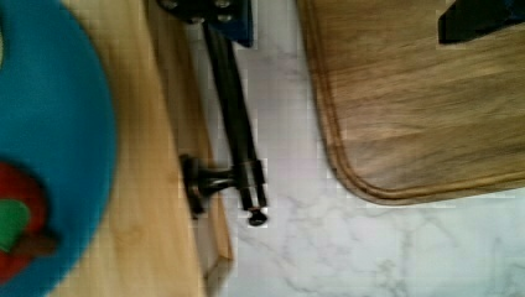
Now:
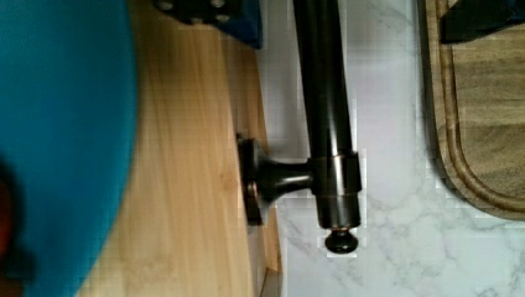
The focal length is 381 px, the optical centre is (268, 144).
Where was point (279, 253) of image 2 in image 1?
[230, 245]
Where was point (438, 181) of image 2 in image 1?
[338, 184]
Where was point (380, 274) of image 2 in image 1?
[306, 256]
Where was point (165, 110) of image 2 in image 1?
[135, 141]
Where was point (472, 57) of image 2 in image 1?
[345, 97]
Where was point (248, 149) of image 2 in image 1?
[188, 162]
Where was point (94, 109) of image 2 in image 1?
[94, 142]
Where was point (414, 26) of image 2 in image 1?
[308, 80]
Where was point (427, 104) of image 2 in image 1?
[322, 131]
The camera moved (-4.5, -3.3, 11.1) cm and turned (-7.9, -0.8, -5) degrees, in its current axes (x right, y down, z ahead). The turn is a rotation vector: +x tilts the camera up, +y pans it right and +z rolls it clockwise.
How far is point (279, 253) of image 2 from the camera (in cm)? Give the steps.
Same point in image 1: (230, 245)
Lens distortion: small
Corrected for the turn = (230, 245) rotated by (7.9, 0.8, 5) degrees = (230, 187)
Disparity in y = 187 − 253 = -66 px
Pixels from centre = 187 − 144 = 43 px
Depth = (focal length × move down − pixels from centre × move ahead) / disparity = (381 × (-3.3) − 43 × 11.1) / (-66) = (-1257.3 − 477.3) / (-66) = -1734.6 / (-66) = 26.3 cm
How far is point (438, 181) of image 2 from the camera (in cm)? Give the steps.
Same point in image 1: (338, 184)
Lens distortion: small
Corrected for the turn = (338, 184) rotated by (7.9, 0.8, 5) degrees = (342, 138)
Disparity in x = 342 − 438 = -96 px
Pixels from centre = 342 − 268 = 74 px
Depth = (focal length × move right − pixels from centre × move ahead) / disparity = (381 × (-4.5) − 74 × 11.1) / (-96) = (-1714.5 − 821.4) / (-96) = -2535.9 / (-96) = 26.4 cm
